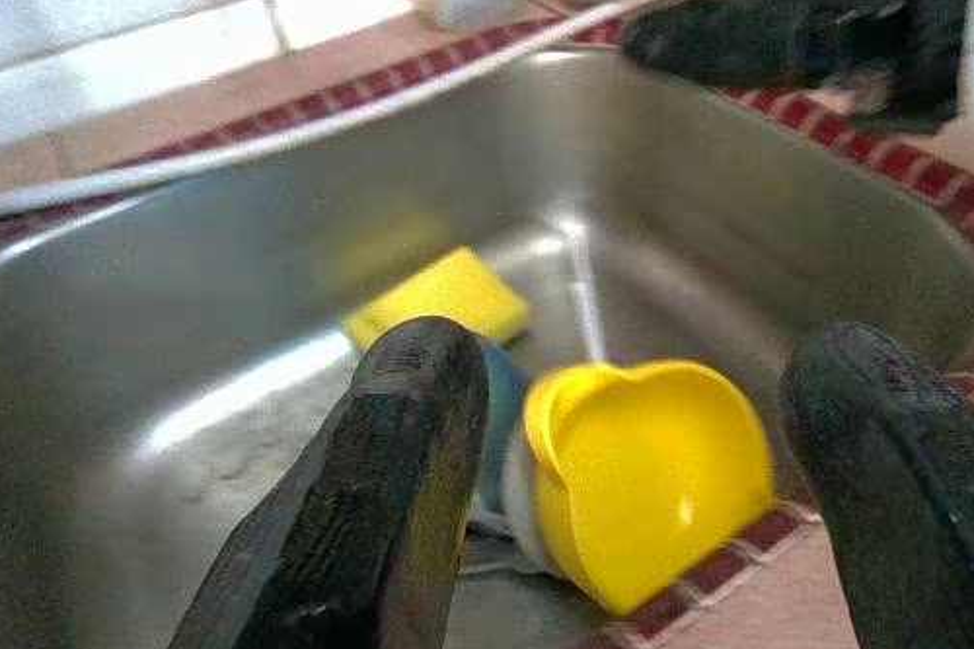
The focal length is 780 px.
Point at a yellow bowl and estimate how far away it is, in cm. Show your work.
Pixel: (655, 466)
Edges: (541, 528), (733, 385)
Apparent span = sqrt((733 - 541)**2 + (528 - 385)**2) = 239 px
Physical span ~ 10.0 cm
Depth = focal length * physical span / apparent span = 780 * 10.0 / 239 = 32.6 cm
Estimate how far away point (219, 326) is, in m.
0.427
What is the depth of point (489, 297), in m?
0.481
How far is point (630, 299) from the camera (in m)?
0.501
